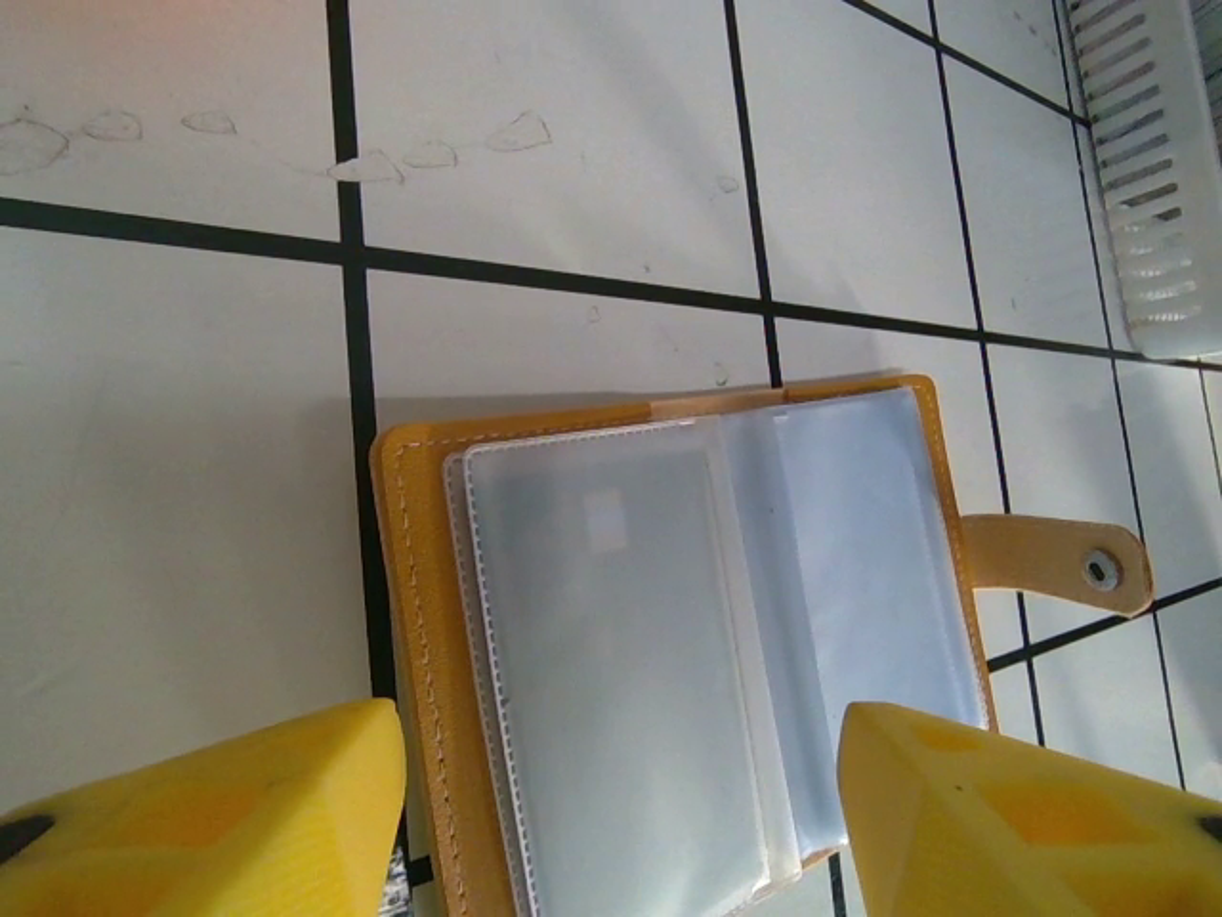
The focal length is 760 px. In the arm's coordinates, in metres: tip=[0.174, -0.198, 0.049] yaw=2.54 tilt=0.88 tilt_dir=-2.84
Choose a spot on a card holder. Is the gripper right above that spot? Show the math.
Card holder: at (690, 631)
Where the gripper would land: (496, 709)
Gap right in the image ≈ 0.041 m
Gap up in the image ≈ 0.011 m
Image right, in the arm's axes = (cos(yaw), sin(yaw)) = (cos(2.54), sin(2.54)) = (-0.824, 0.566)
Image up, in the arm's axes = (-sin(yaw), cos(yaw)) = (-0.566, -0.824)
Move = gap right * image right + gap up * image up = 0.041 * (-0.824, 0.566) + 0.011 * (-0.566, -0.824) = (-0.040, 0.014) m
Goal = tip + move = (0.174, -0.198) + (-0.040, 0.014) = (0.134, -0.184) m
Distance to move = sqrt((-0.040)^2 + 0.014^2) = 0.042 m
Lined up (within 0.02 m)? 0.042 >= 0.02, so no
